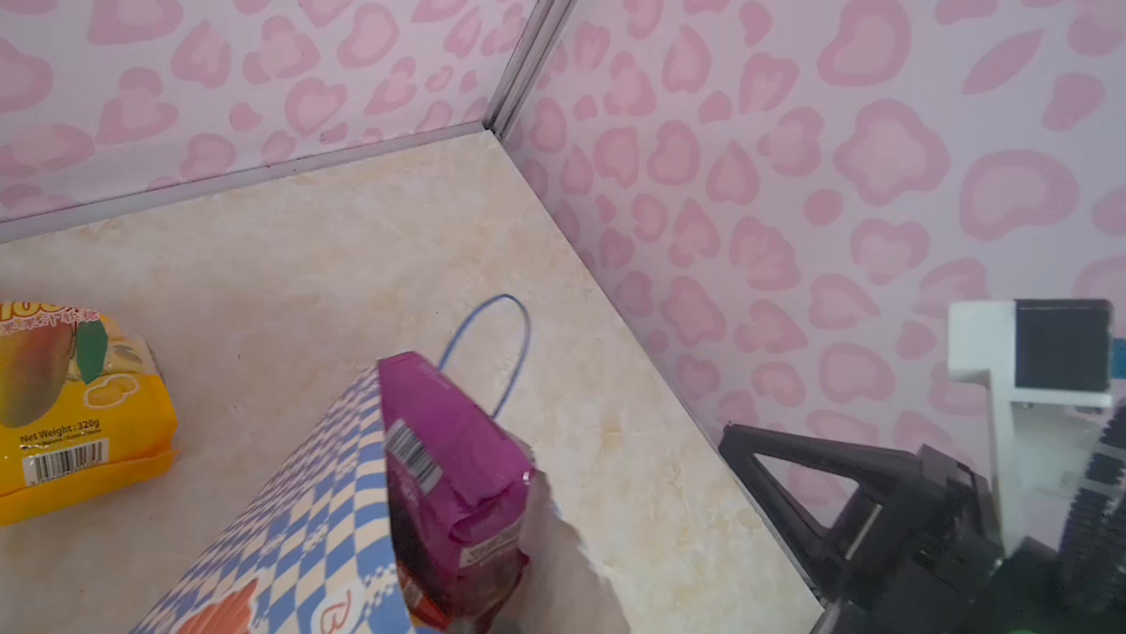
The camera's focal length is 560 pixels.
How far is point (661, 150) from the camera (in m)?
0.671
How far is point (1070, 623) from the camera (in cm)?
19.9
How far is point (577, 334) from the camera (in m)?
0.682
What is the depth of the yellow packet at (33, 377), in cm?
38.2
